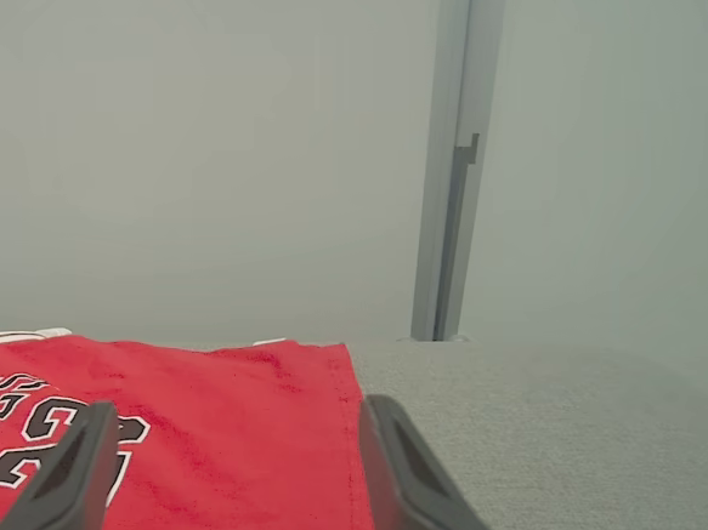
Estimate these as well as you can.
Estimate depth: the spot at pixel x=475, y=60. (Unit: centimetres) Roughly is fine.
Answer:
Somewhere near 75 centimetres.
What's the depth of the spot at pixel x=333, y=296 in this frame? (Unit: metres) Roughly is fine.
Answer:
That's 0.82 metres.
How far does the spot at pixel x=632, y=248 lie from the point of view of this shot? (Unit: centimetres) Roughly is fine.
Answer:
The spot at pixel x=632, y=248 sits about 84 centimetres away.
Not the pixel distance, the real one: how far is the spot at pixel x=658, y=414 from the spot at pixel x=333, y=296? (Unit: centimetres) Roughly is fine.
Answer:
My estimate is 45 centimetres.
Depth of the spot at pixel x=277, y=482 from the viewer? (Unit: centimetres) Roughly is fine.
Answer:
About 30 centimetres.
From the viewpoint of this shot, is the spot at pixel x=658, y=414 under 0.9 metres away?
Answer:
Yes.
